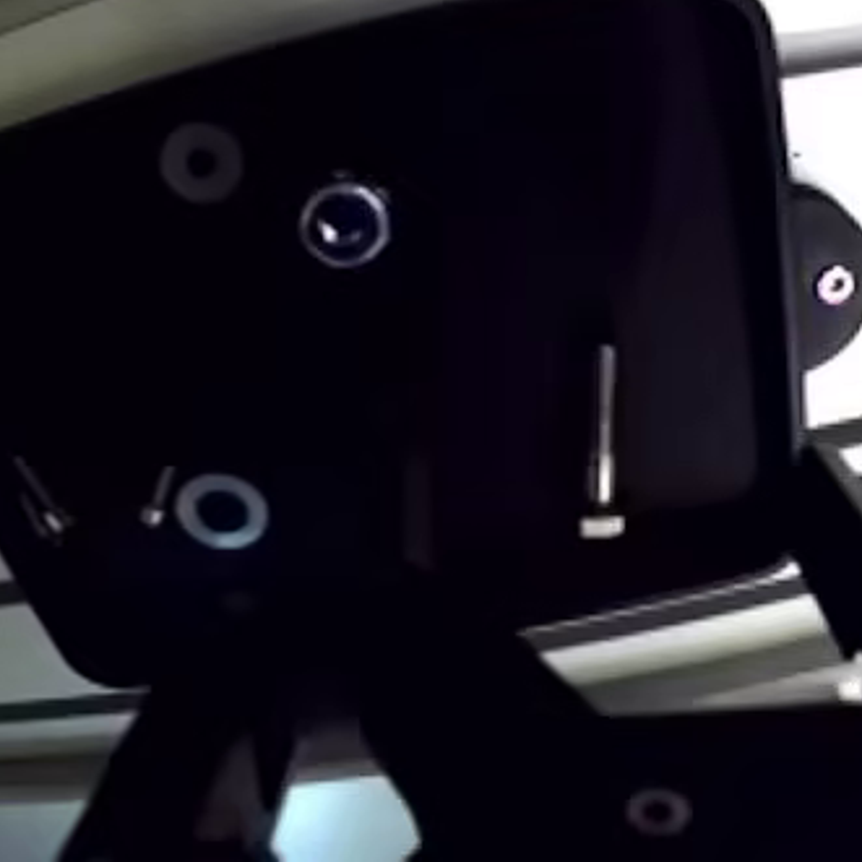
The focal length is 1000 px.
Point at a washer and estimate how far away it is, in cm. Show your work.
Pixel: (222, 509)
Edge pixels: (175, 513), (269, 513)
Size in the image = 269 - 175 = 94 px
Real size ≈ 2.4 cm
Depth = focal length * real size / size in the image = 1000 * 2.4 / 94 = 25.5 cm
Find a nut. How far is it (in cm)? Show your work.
Pixel: (350, 222)
Edge pixels: (298, 229), (388, 221)
Size in the image = sqrt((388 - 298)^2 + (229 - 221)^2) = 90 px
Real size ≈ 1.8 cm
Depth = focal length * real size / size in the image = 1000 * 1.8 / 90 = 20.0 cm
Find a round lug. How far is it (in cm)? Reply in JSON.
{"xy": [826, 282], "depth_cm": 21.1}
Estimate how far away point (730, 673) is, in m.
0.283
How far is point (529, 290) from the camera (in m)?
0.214
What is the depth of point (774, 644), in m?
0.283
